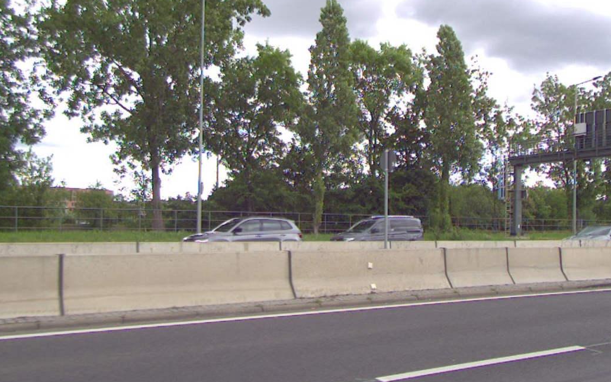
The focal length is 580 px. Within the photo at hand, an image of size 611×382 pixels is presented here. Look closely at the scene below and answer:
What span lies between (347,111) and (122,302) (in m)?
25.9

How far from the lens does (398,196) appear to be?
136 feet

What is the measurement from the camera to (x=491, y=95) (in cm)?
4486

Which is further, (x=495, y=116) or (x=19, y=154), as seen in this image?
(x=495, y=116)

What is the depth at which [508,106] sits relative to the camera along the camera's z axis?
1753 inches

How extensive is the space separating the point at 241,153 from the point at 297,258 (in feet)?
95.7

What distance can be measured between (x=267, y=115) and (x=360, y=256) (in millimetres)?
27396

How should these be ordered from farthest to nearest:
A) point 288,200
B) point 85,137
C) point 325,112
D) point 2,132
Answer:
point 288,200 > point 85,137 > point 325,112 > point 2,132

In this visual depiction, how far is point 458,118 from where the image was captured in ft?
123

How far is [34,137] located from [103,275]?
25582mm

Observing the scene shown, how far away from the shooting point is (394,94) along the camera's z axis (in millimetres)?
41798

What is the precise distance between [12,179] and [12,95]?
7112mm

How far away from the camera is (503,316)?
8285 millimetres

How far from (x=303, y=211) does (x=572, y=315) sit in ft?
125

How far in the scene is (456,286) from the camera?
10.8 m

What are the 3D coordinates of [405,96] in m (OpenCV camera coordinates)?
(7.13, -6.50, 42.25)

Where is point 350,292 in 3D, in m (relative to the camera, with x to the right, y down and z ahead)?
(0.74, 1.62, 9.63)

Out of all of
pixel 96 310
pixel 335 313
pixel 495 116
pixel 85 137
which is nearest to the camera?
pixel 96 310

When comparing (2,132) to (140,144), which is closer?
(2,132)

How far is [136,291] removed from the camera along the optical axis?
7945 mm

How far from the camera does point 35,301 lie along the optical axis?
7.21 metres

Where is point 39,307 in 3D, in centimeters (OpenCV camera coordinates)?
(-334, 140, 718)

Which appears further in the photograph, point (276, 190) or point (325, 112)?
point (276, 190)
